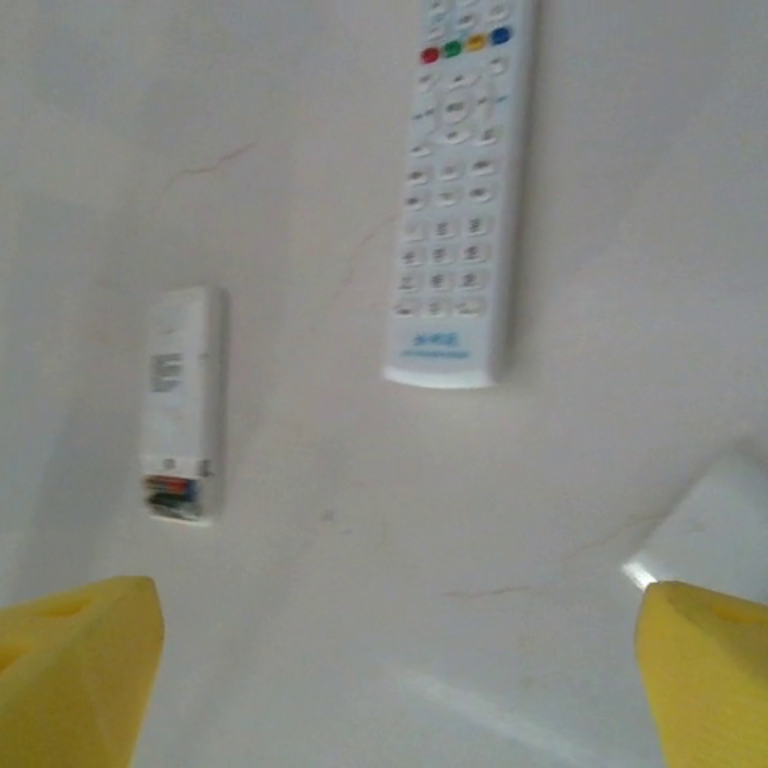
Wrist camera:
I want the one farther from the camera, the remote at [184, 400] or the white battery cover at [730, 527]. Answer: remote
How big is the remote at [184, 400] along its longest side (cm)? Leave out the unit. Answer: 12.6
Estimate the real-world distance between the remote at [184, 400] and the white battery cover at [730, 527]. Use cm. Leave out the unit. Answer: 25.8
